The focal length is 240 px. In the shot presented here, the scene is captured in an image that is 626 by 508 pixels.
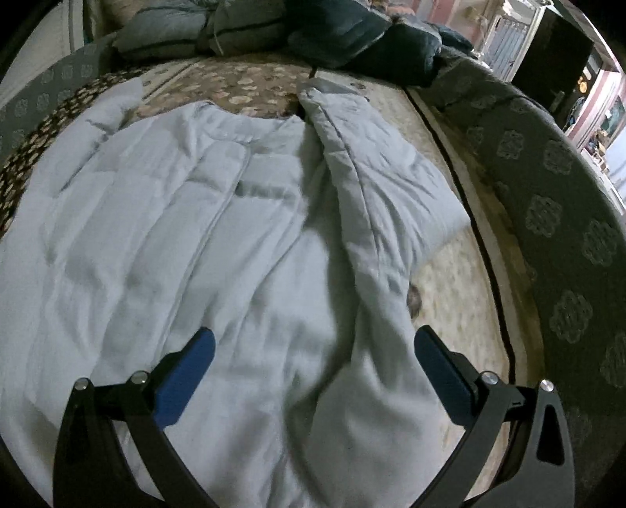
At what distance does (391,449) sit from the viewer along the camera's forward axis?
0.358 feet

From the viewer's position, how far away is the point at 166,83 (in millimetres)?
461

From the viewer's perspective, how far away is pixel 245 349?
14.4 cm

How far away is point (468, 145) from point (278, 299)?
0.572 m

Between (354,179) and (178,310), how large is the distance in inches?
7.58

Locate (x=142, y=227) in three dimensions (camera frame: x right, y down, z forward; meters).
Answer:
(-0.164, -0.029, 0.189)

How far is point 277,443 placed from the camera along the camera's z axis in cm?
13.9

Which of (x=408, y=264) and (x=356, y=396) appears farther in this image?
(x=408, y=264)

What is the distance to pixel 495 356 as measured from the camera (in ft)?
0.732

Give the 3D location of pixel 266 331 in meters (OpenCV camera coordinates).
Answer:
(-0.031, 0.050, 0.156)

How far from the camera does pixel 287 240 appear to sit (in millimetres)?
212

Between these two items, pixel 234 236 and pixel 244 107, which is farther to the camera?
pixel 244 107

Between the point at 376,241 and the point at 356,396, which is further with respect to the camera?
the point at 376,241

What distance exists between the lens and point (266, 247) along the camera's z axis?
0.659 feet

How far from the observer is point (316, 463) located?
121 mm

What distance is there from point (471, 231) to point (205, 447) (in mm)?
425

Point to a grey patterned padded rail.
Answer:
(568, 218)

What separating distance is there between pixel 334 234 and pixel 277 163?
4.46 inches
